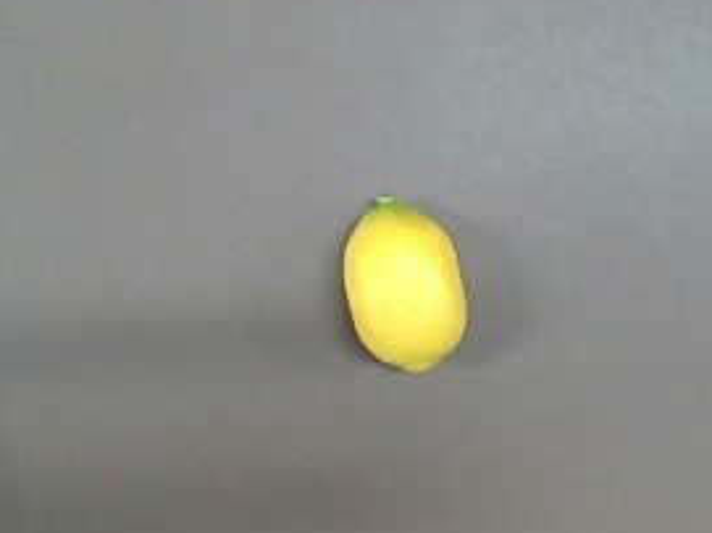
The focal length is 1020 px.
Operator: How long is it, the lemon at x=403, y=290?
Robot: roughly 95 millimetres
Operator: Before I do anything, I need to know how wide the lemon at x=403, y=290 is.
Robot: roughly 58 millimetres
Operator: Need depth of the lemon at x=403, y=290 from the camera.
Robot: roughly 506 millimetres
